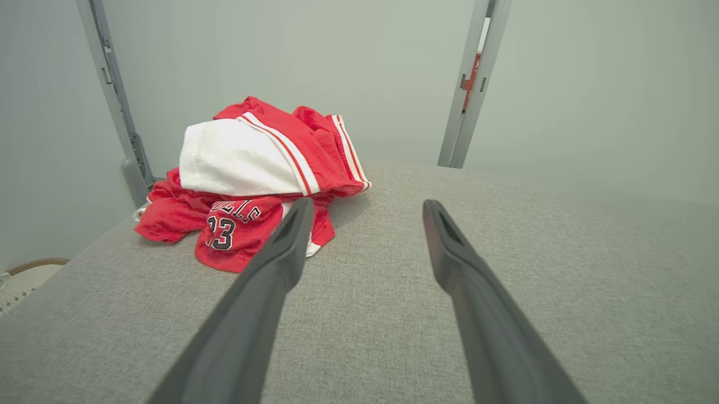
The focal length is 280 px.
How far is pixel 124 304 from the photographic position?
21.7 cm

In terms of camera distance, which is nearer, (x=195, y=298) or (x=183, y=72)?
(x=195, y=298)

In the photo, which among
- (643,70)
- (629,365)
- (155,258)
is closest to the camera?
(629,365)

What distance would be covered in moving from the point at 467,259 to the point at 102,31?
1054 mm

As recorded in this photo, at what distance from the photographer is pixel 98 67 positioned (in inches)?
22.24

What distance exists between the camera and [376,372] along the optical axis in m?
0.190

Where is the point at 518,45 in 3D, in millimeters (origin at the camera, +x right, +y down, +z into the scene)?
(382, -353, 641)

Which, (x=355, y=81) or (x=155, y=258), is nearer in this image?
(x=155, y=258)

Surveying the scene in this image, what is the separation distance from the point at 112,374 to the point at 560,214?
492 mm

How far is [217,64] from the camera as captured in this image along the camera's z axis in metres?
0.740

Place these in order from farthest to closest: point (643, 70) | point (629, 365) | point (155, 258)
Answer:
point (643, 70) > point (155, 258) > point (629, 365)

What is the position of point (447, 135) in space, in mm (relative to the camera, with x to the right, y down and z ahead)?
(251, -161, 768)

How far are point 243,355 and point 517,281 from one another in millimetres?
272

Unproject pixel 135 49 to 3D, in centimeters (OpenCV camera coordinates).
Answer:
(-62.3, -40.2, 73.9)

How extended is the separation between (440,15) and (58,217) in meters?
0.934

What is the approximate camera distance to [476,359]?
2.43 inches

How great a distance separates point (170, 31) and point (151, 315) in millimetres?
797

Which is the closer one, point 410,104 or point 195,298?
point 195,298

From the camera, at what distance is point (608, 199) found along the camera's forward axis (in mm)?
429

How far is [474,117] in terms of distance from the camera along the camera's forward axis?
2.414 ft

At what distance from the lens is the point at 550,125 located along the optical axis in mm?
718

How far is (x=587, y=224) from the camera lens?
1.149 feet

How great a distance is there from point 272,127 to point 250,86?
533mm
